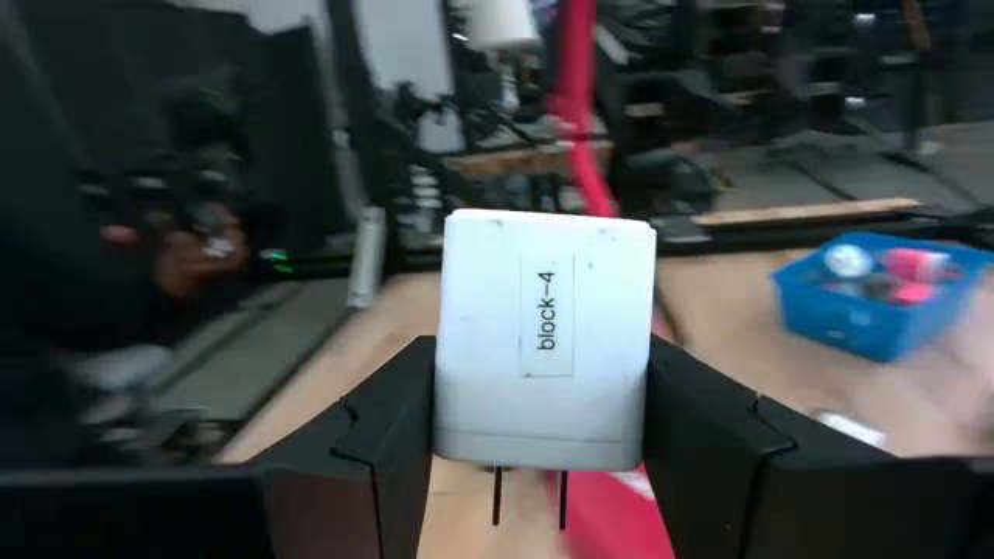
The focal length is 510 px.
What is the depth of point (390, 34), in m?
2.428
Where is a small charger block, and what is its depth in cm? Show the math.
Location: (547, 272)
Opposite edges: (534, 468), (552, 214)
Size in pixels = √((552 - 534)² + (468 - 214)²) = 255 px
True size ≈ 4.4 cm
Depth = focal length · true size / size in pixels = 510 · 4.4 / 255 = 8.8 cm
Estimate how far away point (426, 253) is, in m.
0.787
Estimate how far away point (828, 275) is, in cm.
46.0
